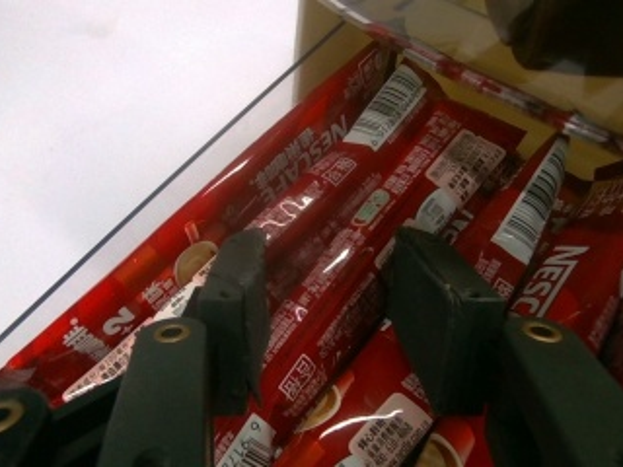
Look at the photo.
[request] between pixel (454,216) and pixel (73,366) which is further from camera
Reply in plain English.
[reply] Farther: pixel (454,216)
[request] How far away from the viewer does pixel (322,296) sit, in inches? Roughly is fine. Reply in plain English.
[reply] I'd estimate 4 in.
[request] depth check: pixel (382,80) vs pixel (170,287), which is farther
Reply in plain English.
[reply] Pixel (382,80) is further away.
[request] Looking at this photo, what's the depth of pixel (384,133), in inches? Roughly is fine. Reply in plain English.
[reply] It's about 5 in away.
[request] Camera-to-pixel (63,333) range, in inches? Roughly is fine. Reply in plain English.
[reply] Close to 3 in.
